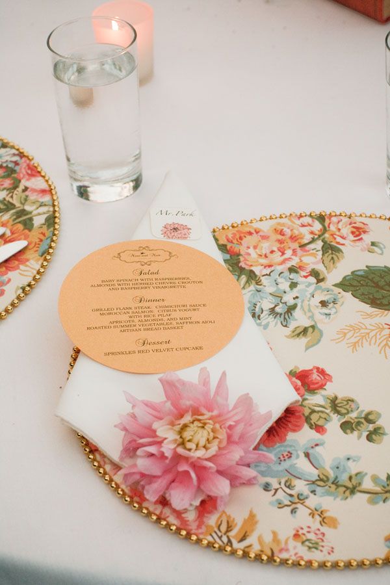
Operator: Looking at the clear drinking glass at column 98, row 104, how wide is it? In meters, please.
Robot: 0.068 m
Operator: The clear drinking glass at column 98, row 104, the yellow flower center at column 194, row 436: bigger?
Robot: The clear drinking glass
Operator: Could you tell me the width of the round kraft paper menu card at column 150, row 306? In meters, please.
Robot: 0.135 m
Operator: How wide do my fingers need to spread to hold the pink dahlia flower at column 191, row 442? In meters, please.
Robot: 0.097 m
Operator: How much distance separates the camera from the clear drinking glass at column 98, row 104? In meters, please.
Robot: 0.824 m
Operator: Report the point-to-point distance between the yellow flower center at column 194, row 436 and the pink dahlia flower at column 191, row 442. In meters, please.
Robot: 0.005 m
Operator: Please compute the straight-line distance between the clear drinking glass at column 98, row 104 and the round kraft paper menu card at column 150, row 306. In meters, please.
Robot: 0.194 m
